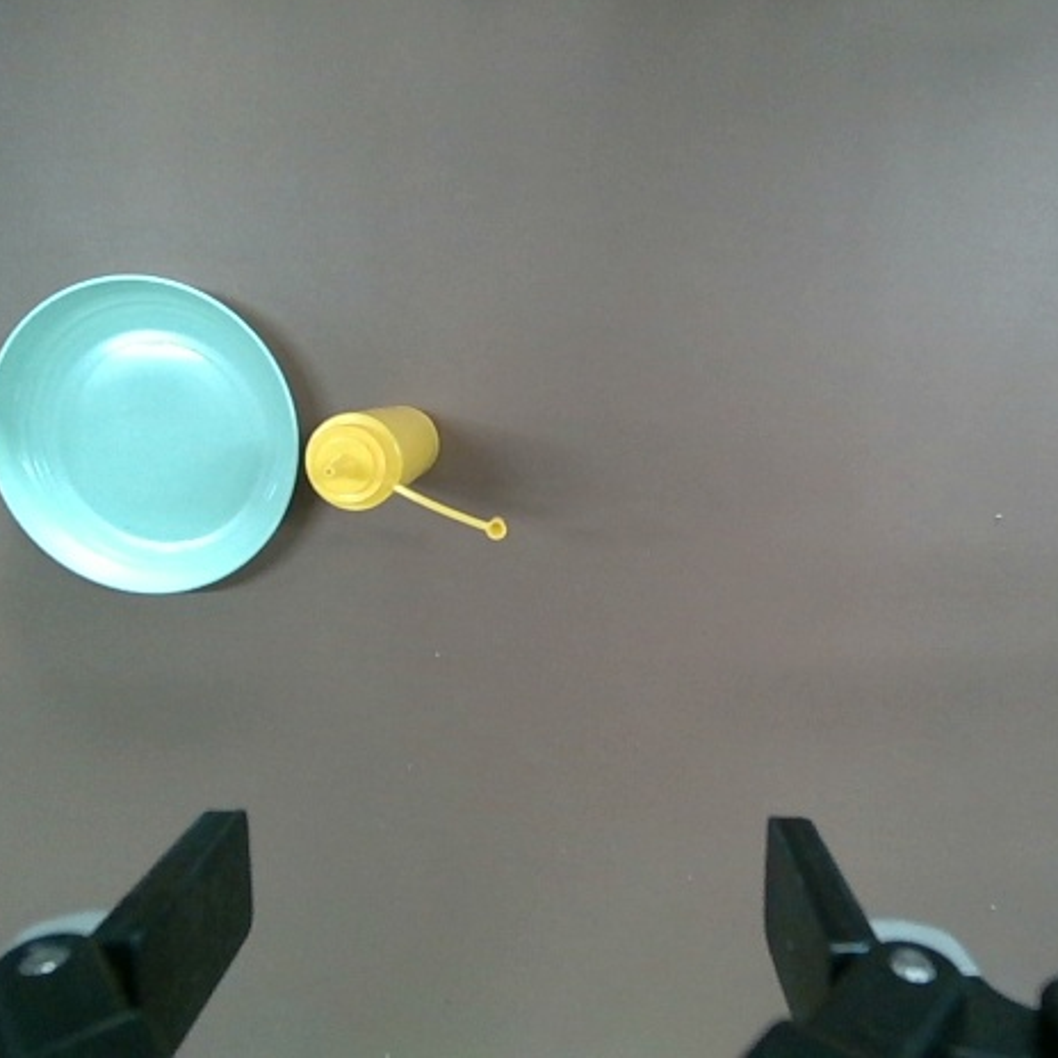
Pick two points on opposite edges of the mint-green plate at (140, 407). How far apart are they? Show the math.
True size ≈ 19.7 cm
Edge pixels: (141, 277), (141, 591)
Size in pixels = 591 − 277 = 314 px
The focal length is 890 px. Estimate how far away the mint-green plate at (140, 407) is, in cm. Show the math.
Distance from the camera = focal length × true size ÷ size in pixels = 890 × 19.7 ÷ 314 = 55.8 cm
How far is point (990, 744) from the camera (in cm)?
59.5
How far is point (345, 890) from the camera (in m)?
0.62
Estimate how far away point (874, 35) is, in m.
0.52
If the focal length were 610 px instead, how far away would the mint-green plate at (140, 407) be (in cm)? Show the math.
Distance from the camera = focal length × true size ÷ size in pixels = 610 × 19.7 ÷ 314 = 38.3 cm
